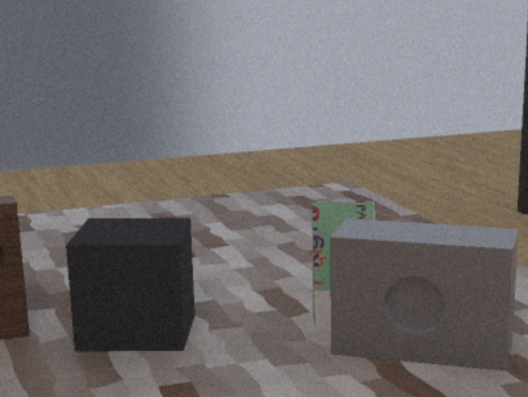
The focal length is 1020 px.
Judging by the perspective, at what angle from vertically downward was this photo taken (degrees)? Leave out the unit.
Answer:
76
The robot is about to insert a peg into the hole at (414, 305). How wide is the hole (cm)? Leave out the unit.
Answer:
3.7
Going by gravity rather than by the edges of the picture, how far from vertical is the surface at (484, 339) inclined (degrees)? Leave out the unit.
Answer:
0
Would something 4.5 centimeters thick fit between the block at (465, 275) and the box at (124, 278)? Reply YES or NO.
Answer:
YES
